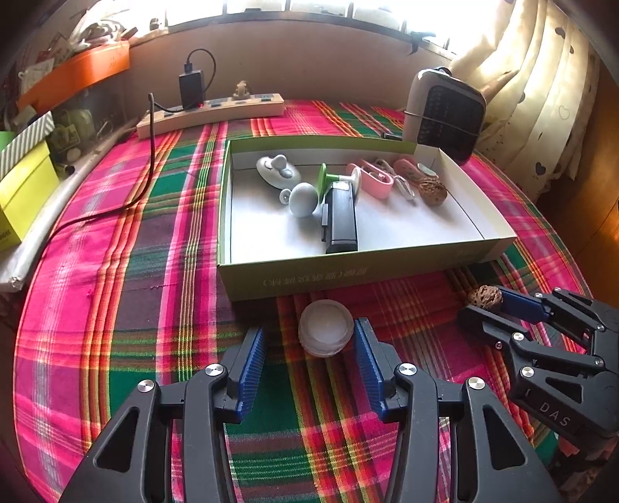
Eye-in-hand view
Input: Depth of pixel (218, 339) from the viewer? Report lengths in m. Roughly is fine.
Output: About 0.12 m.
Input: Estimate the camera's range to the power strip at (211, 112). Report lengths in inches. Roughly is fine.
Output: About 12 in.
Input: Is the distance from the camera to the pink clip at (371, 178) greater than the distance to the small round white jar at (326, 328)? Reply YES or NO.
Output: YES.
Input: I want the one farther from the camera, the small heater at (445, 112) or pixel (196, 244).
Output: The small heater at (445, 112).
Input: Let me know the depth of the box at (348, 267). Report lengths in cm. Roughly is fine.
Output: About 13 cm.
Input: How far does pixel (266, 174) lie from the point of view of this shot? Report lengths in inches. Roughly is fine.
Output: About 7 in.
